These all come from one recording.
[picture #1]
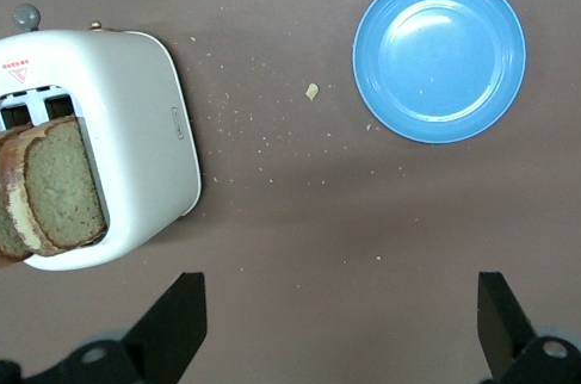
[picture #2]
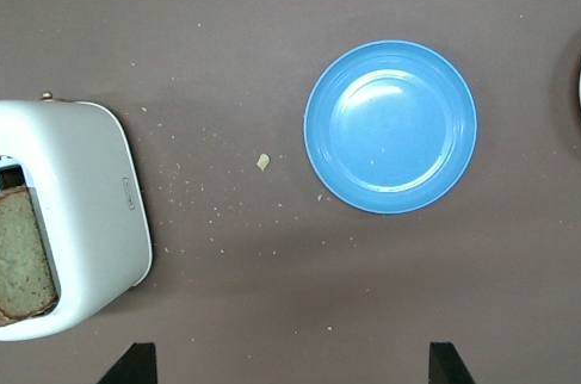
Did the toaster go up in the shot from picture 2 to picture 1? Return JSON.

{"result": "yes"}

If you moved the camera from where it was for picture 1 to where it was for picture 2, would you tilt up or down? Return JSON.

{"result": "up"}

